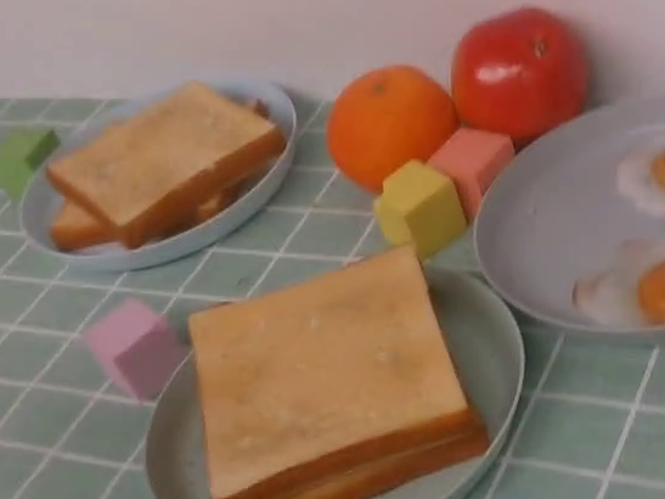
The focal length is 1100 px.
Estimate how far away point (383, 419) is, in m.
0.475
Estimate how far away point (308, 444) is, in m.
0.472
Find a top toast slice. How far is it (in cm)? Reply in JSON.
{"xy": [331, 390], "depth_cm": 49.1}
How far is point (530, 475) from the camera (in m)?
0.488
